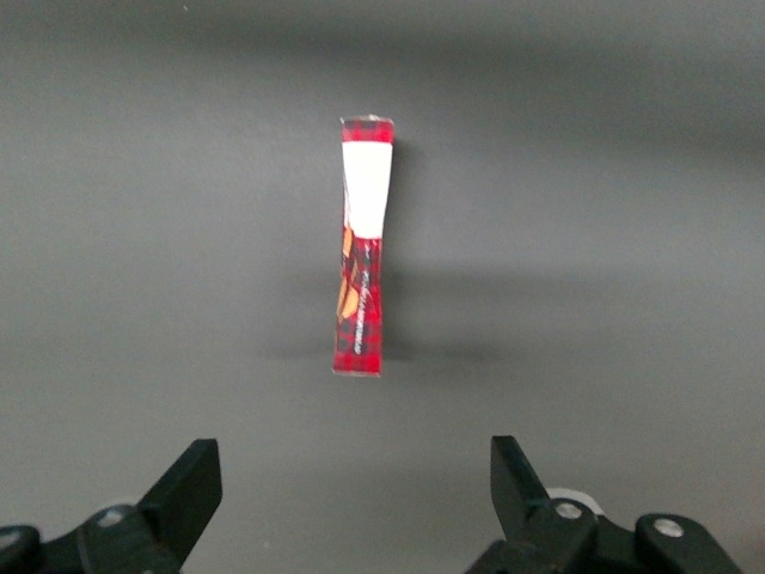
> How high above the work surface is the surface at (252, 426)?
It's 0.0cm up.
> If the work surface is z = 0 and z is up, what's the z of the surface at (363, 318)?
It's 10.0cm up.
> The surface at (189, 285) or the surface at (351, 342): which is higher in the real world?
The surface at (351, 342) is higher.
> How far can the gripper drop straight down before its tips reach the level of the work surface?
I'd estimate 32.7cm.
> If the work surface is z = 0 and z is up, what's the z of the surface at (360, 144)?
It's 9.9cm up.
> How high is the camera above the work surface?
It's 47.7cm up.
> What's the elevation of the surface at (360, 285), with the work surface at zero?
It's 9.9cm up.
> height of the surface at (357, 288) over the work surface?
It's 9.8cm up.
